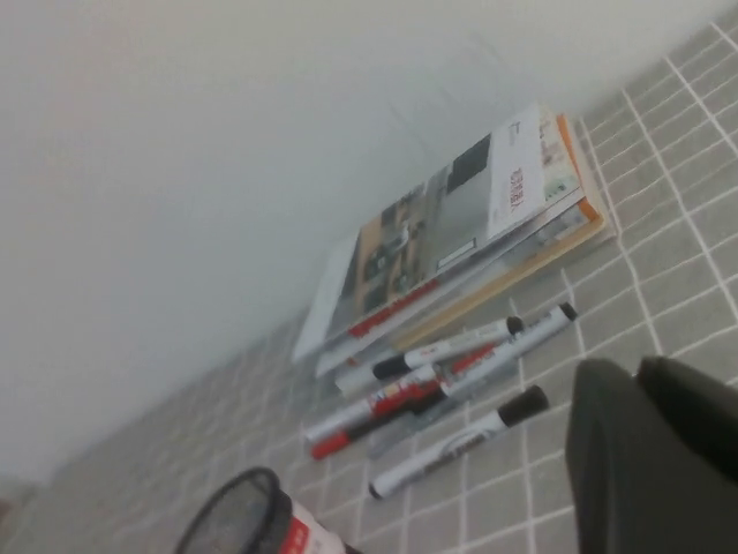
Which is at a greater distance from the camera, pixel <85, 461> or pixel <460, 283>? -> Pixel <85, 461>
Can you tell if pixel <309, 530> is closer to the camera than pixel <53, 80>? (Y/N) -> Y
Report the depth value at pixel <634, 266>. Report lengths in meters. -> 0.50 metres
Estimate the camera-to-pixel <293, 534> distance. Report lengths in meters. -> 0.43 metres
